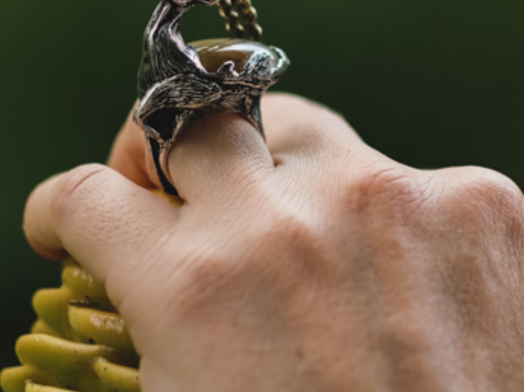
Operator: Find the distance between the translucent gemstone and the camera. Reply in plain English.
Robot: 25.5 cm from the camera.
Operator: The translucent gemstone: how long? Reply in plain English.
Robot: Estimated 1.5 cm.
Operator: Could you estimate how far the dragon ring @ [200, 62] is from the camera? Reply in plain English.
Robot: Depth: 25.3 cm.
